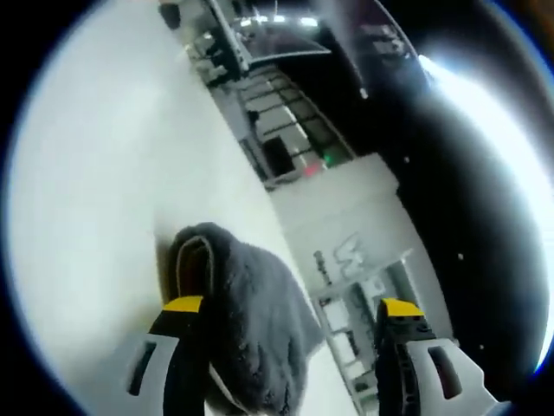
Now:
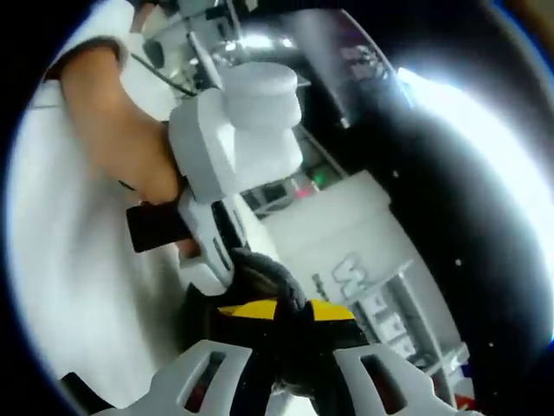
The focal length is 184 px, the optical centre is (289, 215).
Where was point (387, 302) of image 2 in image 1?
[386, 287]
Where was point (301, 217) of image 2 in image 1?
[308, 193]
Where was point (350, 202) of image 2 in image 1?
[358, 182]
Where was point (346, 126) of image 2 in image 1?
[365, 96]
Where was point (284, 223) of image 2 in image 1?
[290, 197]
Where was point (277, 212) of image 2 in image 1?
[284, 186]
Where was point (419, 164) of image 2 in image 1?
[430, 153]
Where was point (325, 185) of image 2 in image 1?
[334, 164]
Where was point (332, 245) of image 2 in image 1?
[337, 224]
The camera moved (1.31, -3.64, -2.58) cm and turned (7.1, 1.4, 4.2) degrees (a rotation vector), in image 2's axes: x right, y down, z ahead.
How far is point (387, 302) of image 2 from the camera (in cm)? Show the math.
Same point in image 1: (386, 287)
Lens distortion: too large to triangulate
Depth by eye ≈ 213.9 cm
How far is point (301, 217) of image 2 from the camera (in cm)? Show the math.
Same point in image 1: (308, 193)
Lens distortion: small
Corrected for the turn = (308, 193) rotated by (-7.1, -1.4, -4.2) degrees = (303, 215)
Shift in x = 303 - 301 = 2 px, too small to triangulate
Depth by eye ≈ 279.7 cm
